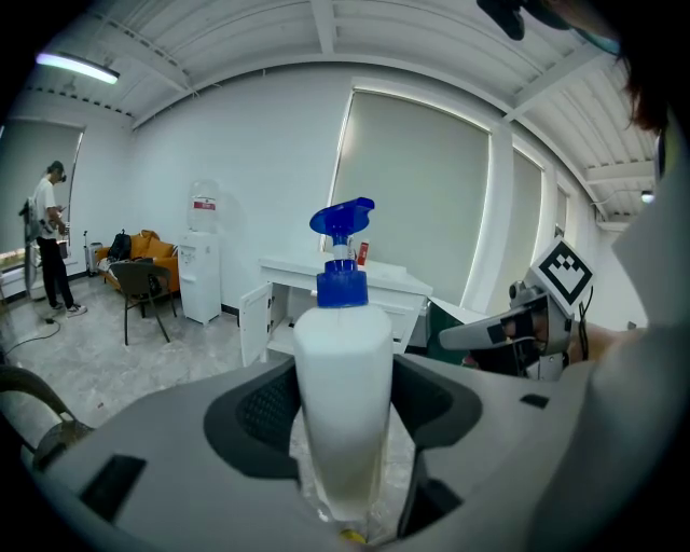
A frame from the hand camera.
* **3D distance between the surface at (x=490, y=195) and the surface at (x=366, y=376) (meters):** 2.2
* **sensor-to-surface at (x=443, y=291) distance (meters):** 1.6
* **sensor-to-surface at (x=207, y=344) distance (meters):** 1.0
